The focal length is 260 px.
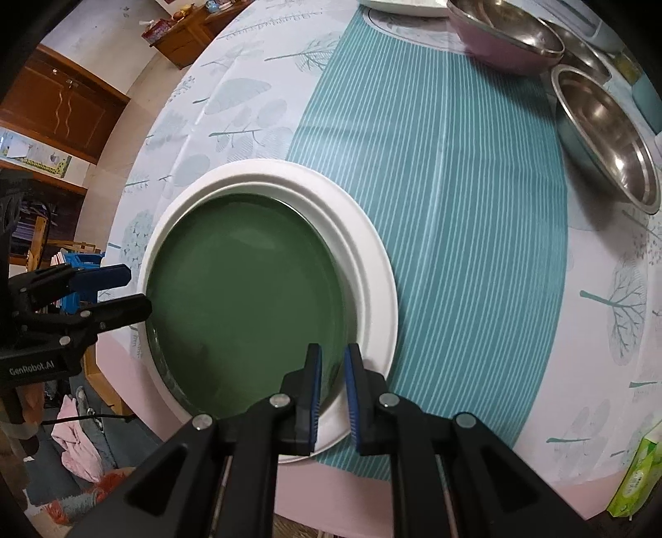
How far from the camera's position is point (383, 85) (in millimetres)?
164

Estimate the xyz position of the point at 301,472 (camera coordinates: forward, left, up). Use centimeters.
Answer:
(15.8, 2.4, -14.6)

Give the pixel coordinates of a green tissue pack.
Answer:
(633, 475)

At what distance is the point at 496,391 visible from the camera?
133 millimetres

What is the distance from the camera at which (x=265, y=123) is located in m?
0.186

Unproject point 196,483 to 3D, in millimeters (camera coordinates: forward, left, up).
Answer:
(43, 35, -51)

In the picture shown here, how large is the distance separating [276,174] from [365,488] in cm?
23.8

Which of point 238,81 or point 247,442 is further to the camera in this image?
point 238,81

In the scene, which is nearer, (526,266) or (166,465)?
(166,465)

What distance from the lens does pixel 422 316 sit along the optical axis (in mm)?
148

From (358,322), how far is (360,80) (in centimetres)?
20.4

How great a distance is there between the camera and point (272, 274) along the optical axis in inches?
6.09

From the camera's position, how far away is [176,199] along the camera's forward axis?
17.7cm

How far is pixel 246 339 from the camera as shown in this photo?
0.155 meters

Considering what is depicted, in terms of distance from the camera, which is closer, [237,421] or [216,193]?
[237,421]

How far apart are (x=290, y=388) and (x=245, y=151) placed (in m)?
0.192

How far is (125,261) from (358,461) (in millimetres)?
309

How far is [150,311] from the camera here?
0.449 feet
